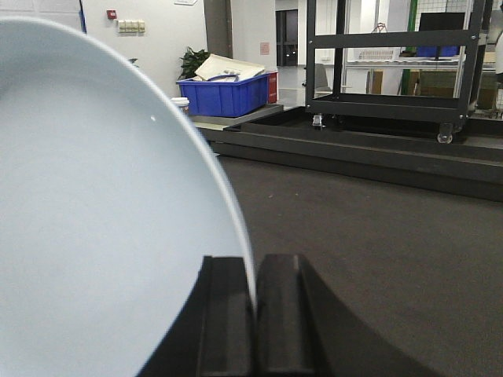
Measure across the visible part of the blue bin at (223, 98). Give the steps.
Physical size ≈ 15.2 cm
Opposite edges: (223, 82), (225, 116)
Size in pixels = √((225 − 223)² + (116 − 82)²) = 34 px
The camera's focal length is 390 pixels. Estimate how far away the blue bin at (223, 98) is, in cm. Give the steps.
Depth = focal length × physical size / size in pixels = 390 × 15.2 / 34 = 174.4 cm
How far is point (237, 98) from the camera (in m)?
1.73
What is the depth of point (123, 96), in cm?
14.0
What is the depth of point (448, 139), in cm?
142.3
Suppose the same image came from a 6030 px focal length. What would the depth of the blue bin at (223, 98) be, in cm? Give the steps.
Depth = focal length × physical size / size in pixels = 6030 × 15.2 / 34 = 2695.8 cm
